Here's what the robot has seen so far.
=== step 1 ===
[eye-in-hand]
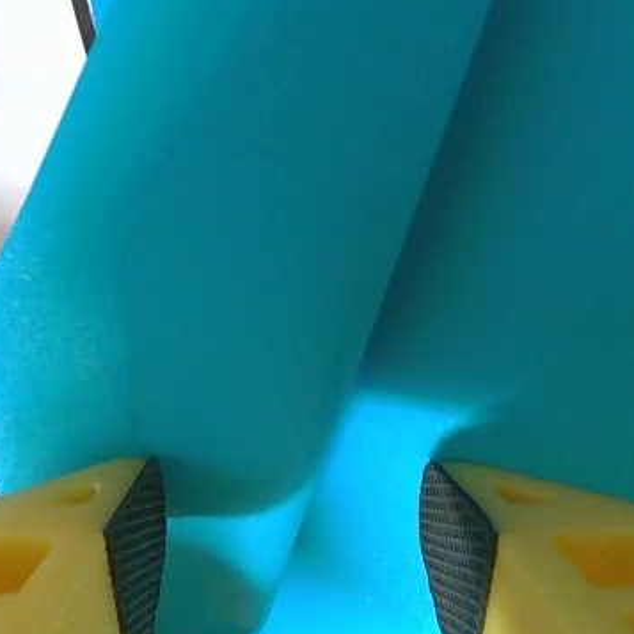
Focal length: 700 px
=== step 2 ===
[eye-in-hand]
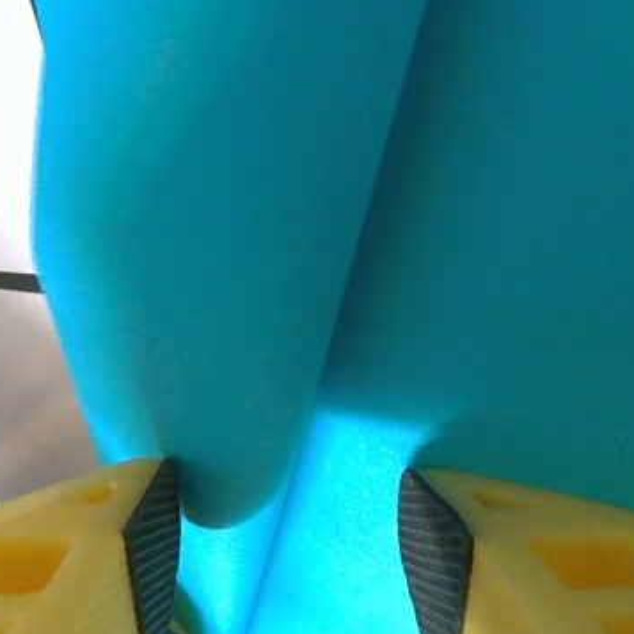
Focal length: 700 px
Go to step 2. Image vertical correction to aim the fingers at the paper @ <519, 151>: Up
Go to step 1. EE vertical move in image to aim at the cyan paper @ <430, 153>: Up
